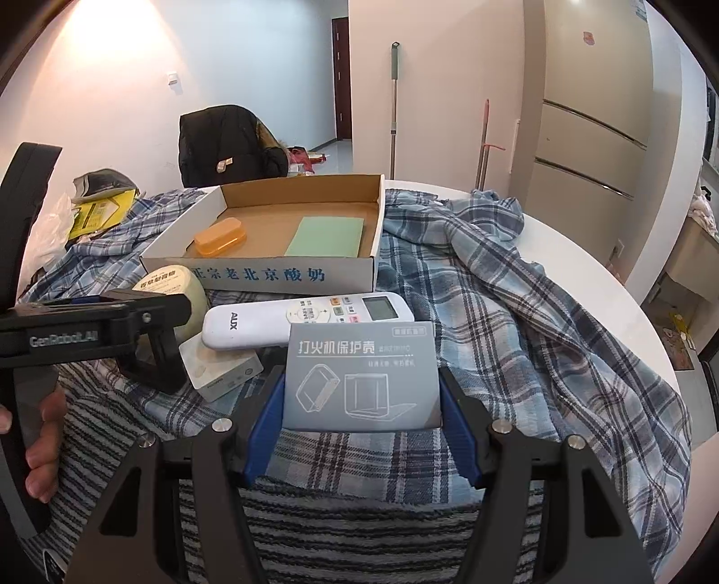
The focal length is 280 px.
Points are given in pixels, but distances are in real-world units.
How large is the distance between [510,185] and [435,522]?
156.3 cm

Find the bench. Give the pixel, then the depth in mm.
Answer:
(584,270), 265 mm

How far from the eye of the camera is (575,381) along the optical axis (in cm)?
14.1

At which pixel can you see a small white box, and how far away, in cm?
[220,371], 15.4 cm

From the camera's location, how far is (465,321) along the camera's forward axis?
0.201 metres

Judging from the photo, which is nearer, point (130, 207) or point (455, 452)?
point (455, 452)

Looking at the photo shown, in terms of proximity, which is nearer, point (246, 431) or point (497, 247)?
point (246, 431)

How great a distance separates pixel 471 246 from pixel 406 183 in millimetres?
254

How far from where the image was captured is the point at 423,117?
1.224 metres

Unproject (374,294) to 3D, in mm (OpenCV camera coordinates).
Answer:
(12, -5, 209)

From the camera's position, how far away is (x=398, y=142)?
136.4 cm

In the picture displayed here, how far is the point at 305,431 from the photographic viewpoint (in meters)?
0.097

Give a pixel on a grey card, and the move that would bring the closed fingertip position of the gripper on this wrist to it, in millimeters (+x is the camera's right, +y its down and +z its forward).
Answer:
[363,375], offset (1, -7, -22)

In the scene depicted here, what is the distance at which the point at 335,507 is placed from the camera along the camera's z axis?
0.322 feet

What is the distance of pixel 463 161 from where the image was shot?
130.7 cm

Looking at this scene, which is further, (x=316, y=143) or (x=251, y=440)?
(x=316, y=143)

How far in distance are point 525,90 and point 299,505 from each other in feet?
5.211

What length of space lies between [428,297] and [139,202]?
57.5 cm

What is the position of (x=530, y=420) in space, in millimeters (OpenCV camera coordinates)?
(96, 67, 122)

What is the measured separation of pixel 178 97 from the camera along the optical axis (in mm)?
1261
